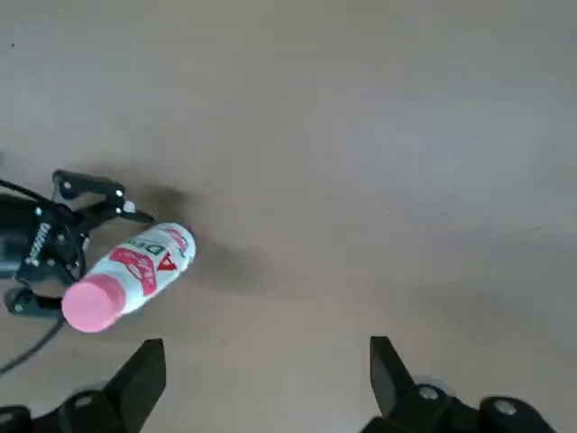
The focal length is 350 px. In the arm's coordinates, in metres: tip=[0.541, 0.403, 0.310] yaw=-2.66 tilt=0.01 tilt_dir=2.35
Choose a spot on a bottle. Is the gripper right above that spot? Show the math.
Bottle: pixel (145, 263)
Where the gripper would land: (283, 232)
Gap right in the image ≈ -0.126 m
Gap up in the image ≈ -0.008 m
Image right, in the arm's axes = (cos(yaw), sin(yaw)) = (cos(-2.66), sin(-2.66)) = (-0.886, -0.463)
Image up, in the arm's axes = (-sin(yaw), cos(yaw)) = (0.463, -0.886)
Move = gap right × image right + gap up × image up = -0.126 × (-0.886, -0.463) + (-0.008) × (0.463, -0.886) = (0.108, 0.065) m
New position = tip + move = (0.541, 0.403) + (0.108, 0.065) = (0.649, 0.468) m
Distance to move = √(0.108² + 0.065²) = 0.126 m
Lined up (within 0.02 m)? 0.126 ≥ 0.02, so no
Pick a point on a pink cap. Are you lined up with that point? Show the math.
Pink cap: pixel (93, 304)
Where the gripper would land: (283, 232)
Gap right in the image ≈ -0.140 m
Gap up in the image ≈ -0.023 m
Image right, in the arm's axes = (cos(yaw), sin(yaw)) = (cos(-2.66), sin(-2.66)) = (-0.886, -0.463)
Image up, in the arm's axes = (-sin(yaw), cos(yaw)) = (0.463, -0.886)
Move = gap right × image right + gap up × image up = -0.140 × (-0.886, -0.463) + (-0.023) × (0.463, -0.886) = (0.113, 0.085) m
New position = tip + move = (0.541, 0.403) + (0.113, 0.085) = (0.654, 0.488) m
Distance to move = √(0.113² + 0.085²) = 0.141 m
Lined up (within 0.02 m)? 0.141 ≥ 0.02, so no
